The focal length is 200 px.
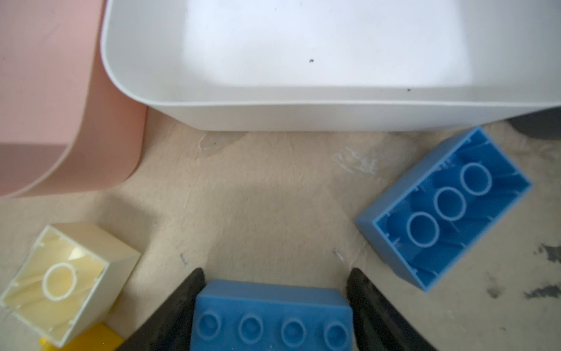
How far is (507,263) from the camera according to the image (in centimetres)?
10.0

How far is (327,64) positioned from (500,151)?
0.290ft

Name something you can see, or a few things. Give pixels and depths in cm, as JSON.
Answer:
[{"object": "blue lego", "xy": [273, 316], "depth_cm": 7.6}]

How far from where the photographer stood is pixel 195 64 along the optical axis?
115 mm

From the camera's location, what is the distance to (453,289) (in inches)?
3.84

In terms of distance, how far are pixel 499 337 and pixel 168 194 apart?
17.6 cm

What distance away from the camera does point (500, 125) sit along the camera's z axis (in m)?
0.111

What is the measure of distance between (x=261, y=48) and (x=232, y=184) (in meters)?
0.077

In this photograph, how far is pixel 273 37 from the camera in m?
0.117

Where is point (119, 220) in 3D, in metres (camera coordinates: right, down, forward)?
(-0.082, 0.023, 0.103)

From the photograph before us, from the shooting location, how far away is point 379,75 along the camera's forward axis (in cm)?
11.4

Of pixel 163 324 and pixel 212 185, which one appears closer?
pixel 163 324

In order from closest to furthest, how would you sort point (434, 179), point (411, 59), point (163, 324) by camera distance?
point (163, 324)
point (434, 179)
point (411, 59)

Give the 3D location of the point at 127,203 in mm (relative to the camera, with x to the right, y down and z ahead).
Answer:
(-79, 15, 104)

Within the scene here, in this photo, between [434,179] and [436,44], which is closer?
[434,179]

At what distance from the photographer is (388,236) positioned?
90 millimetres

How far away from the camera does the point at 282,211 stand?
4.08 inches

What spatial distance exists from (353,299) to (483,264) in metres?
0.071
